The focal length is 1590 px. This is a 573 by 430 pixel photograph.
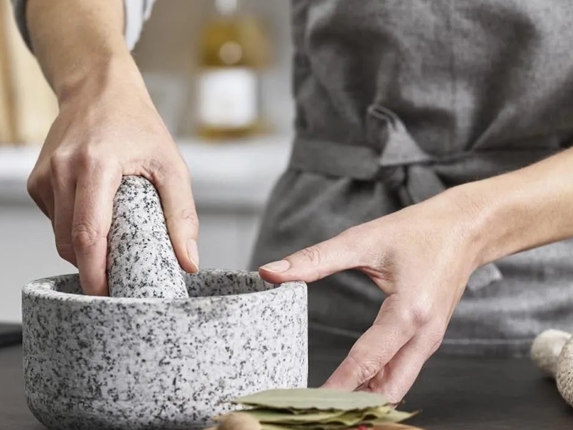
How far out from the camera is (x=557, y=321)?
1.56 meters

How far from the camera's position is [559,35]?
156cm

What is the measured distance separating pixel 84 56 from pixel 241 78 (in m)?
1.83

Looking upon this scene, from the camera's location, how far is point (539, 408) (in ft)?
3.78

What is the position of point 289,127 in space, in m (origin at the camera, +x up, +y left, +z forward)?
(0.18, -0.01, 3.32)

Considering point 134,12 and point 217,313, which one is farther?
point 134,12

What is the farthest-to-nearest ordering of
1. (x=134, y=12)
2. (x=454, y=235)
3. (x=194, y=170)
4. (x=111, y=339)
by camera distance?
(x=194, y=170), (x=134, y=12), (x=454, y=235), (x=111, y=339)

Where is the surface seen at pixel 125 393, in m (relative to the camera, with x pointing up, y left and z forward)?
(-0.11, 0.10, 0.98)

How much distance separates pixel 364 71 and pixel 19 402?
0.61 meters

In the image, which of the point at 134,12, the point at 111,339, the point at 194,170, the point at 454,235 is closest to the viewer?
the point at 111,339

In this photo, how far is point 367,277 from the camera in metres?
1.59

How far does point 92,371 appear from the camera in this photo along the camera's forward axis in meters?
0.98

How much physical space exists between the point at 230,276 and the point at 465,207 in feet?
0.61

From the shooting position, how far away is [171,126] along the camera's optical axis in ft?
11.1

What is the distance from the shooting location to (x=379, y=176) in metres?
1.60

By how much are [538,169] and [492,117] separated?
0.36m

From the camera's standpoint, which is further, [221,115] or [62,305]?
[221,115]

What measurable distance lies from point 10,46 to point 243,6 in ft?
1.71

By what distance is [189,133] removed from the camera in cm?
338

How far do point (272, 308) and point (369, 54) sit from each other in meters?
0.66

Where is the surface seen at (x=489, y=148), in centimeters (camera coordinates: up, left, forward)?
(7, -20, 159)

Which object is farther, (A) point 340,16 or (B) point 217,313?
(A) point 340,16

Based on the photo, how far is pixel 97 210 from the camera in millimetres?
1106
